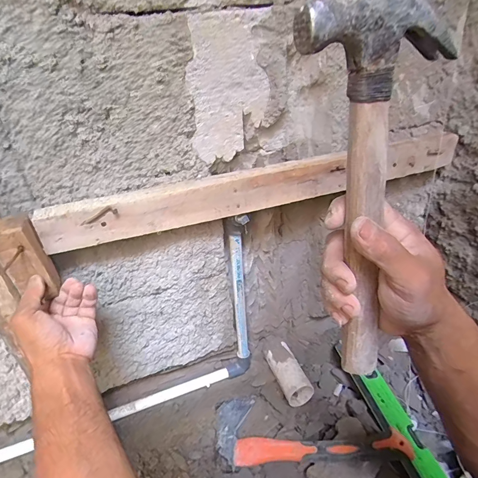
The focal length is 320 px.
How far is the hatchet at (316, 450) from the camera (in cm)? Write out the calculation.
Opposite edges: (216, 443), (410, 443)
True size ≈ 39.3 cm
Apparent size = 410 − 216 = 194 px
Depth = focal length × true size ÷ apparent size = 320 × 39.3 ÷ 194 = 64.8 cm
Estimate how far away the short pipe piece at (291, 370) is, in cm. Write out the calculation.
Opposite edges: (270, 345), (305, 403)
True size ≈ 15.3 cm
Apparent size = √((305 − 270)² + (403 − 345)²) = 68 px
Depth = focal length × true size ÷ apparent size = 320 × 15.3 ÷ 68 = 72.0 cm
